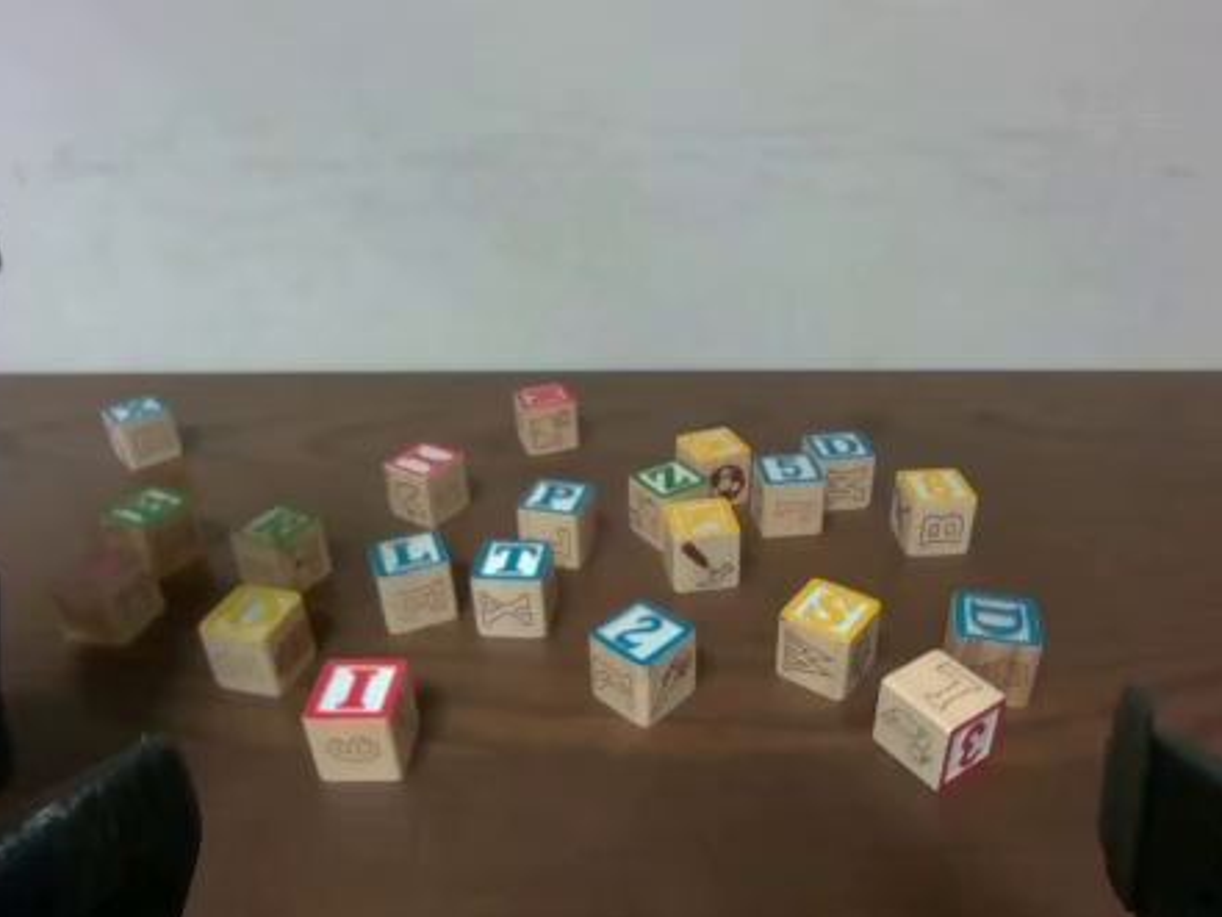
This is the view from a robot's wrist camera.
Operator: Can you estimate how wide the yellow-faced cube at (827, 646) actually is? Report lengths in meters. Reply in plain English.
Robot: A gripper closing on the yellow-faced cube at (827, 646) needs an opening of about 0.039 meters.
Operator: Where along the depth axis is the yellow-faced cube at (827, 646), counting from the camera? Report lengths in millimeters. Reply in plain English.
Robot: The yellow-faced cube at (827, 646) lies at roughly 338 millimeters from the camera.
